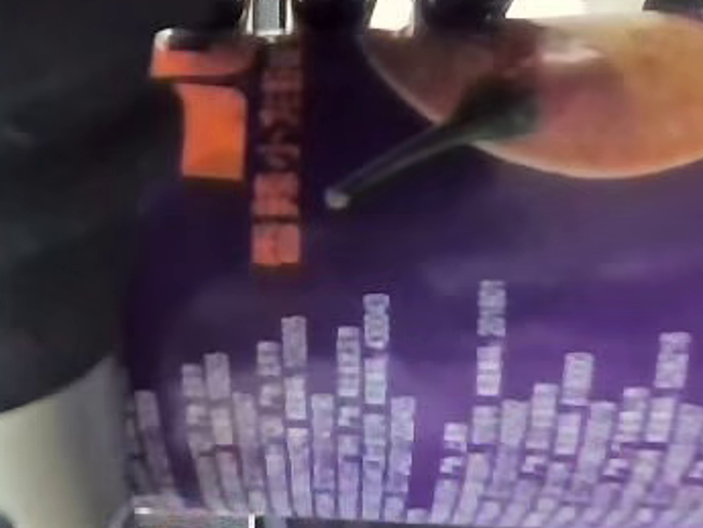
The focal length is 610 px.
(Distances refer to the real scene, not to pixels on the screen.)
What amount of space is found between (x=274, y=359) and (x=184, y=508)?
0.030 metres

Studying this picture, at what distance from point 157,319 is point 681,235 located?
2.24 inches

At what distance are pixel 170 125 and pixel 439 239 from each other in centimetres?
3.2

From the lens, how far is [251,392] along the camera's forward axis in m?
0.072

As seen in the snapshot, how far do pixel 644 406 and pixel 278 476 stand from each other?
43 millimetres

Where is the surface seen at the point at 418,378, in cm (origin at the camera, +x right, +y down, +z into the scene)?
(0.7, 1.3, 7.4)

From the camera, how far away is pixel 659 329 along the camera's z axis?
7.4cm

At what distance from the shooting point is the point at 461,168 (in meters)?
0.073

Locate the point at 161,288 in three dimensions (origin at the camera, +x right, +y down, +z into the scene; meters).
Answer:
(-0.021, 0.003, 0.068)

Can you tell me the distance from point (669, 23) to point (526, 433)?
0.054m

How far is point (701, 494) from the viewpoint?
8.4 centimetres

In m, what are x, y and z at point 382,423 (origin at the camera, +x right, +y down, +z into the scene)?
(0.003, 0.019, 0.076)

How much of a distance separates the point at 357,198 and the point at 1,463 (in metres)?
0.047

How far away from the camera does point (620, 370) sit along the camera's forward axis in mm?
75

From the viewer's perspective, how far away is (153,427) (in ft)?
0.241

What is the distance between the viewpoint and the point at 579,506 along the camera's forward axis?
0.085 metres

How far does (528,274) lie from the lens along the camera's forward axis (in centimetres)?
7.2

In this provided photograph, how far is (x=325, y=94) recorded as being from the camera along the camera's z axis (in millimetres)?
74
